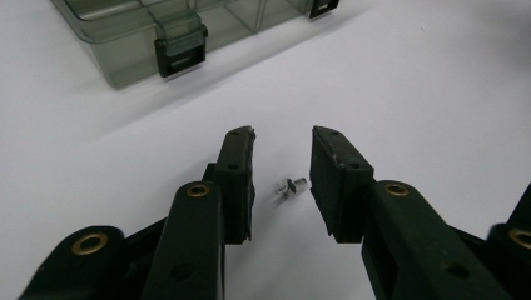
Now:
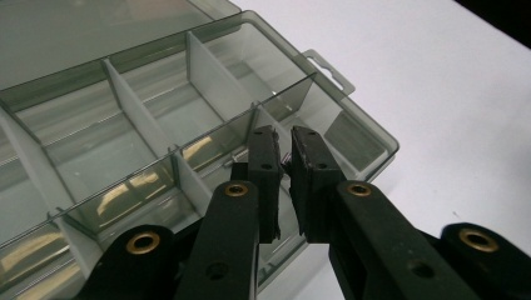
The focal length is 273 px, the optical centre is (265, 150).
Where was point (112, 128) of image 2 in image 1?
out of view
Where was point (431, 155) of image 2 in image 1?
out of view
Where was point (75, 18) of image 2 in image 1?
out of view
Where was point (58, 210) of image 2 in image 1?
out of view
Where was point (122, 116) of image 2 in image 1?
out of view
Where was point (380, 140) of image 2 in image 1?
out of view
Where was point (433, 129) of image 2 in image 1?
out of view
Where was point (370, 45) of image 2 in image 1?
out of view
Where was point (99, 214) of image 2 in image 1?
out of view
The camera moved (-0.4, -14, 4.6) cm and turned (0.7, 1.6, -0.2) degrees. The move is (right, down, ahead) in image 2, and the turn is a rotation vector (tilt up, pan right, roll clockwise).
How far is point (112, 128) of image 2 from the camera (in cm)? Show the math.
Same point in image 1: out of view, so can't triangulate
Depth ≈ 16.1 cm
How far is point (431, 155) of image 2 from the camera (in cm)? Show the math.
Same point in image 1: out of view, so can't triangulate
Depth ≈ 20.4 cm
